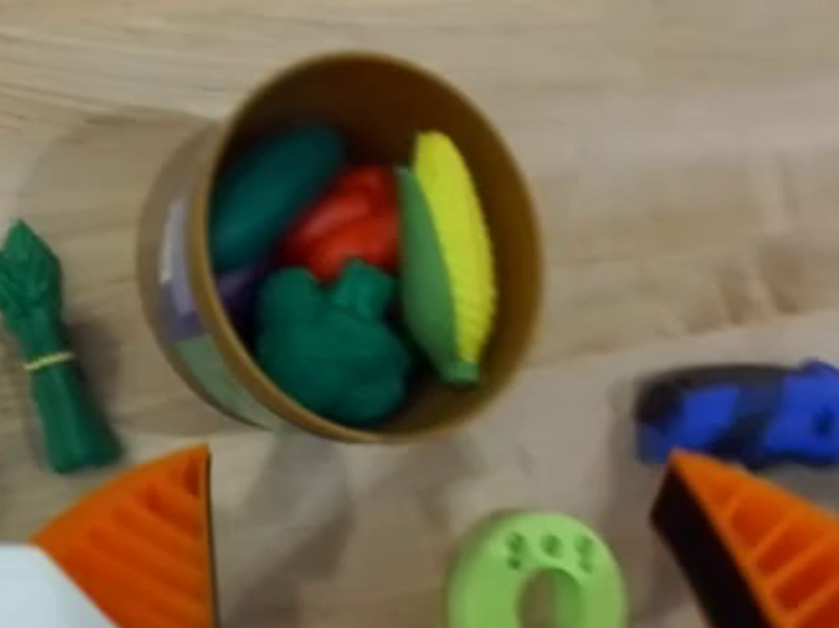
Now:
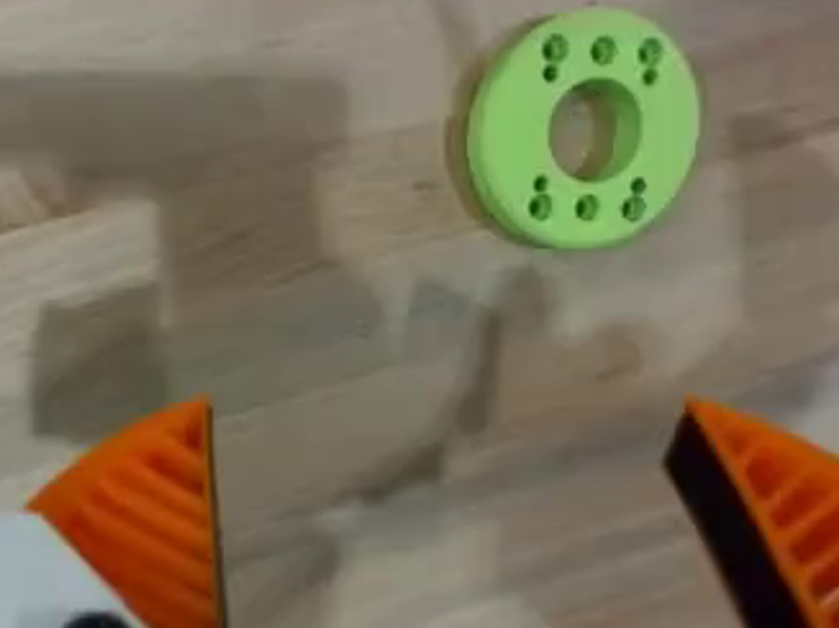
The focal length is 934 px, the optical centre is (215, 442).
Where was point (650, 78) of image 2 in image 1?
[587, 568]
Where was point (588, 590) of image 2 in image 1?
out of view
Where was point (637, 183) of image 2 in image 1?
out of view
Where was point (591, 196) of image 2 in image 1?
out of view
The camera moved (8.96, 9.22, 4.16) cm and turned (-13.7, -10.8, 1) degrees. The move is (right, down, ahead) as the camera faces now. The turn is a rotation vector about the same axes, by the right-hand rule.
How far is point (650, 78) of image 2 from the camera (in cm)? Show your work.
Match in image 1: (587, 568)
Lens distortion: small
Corrected for the turn = (587, 568) rotated by (13.7, 10.8, -1) degrees = (810, 335)
Parallax in y = 335 - 78 = 257 px
Pixels from centre = 335 - 442 = -107 px
Depth = (focal length * move down - pixels from centre * move ahead) / parallax = (934 * 9.22 - (-107) * 4.16) / 257 = (8611.48 - (-445.12)) / 257 = 9056.6 / 257 = 35.2 cm
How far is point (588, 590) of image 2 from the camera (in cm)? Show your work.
Match in image 1: out of view, so can't triangulate
Depth: about 41.1 cm
